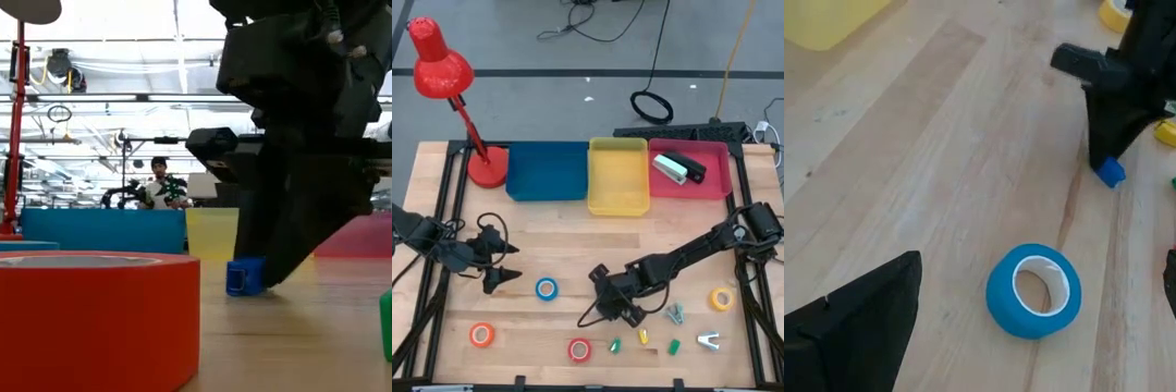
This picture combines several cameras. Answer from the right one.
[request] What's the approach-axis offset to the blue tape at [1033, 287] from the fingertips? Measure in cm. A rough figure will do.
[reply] 12 centimetres
